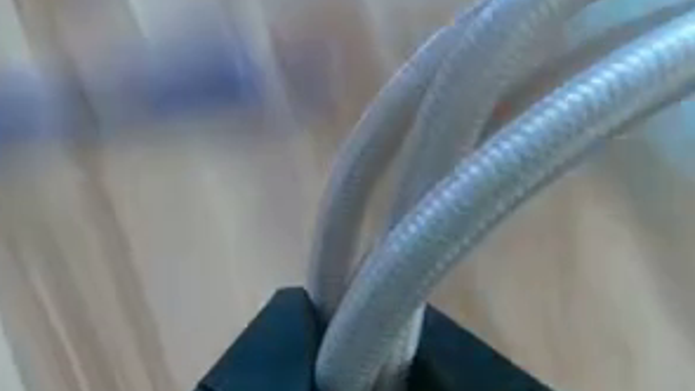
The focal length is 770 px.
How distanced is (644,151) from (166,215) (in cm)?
18.6

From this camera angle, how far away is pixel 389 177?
0.08m

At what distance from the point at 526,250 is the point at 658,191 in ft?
0.18

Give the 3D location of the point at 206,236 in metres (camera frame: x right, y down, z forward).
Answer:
(-0.055, 0.016, 0.293)

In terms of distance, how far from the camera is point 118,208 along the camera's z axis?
11.60 inches

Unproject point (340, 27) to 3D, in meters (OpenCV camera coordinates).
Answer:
(-0.004, -0.069, 0.314)

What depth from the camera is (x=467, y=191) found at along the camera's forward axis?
2.74 inches

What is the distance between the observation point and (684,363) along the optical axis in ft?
0.94

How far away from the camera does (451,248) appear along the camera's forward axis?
0.236 feet

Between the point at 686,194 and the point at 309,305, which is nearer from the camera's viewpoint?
the point at 309,305

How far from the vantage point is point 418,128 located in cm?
7.5

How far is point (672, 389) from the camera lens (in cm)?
28.3

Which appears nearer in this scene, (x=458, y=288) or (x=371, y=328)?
(x=371, y=328)

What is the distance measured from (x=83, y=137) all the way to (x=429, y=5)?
0.15 metres

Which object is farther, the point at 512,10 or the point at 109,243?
the point at 109,243

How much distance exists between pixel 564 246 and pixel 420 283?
0.23 meters

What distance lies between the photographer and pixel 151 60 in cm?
30.9

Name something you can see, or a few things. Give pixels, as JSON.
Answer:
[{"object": "cream cable coil", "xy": [547, 17]}]
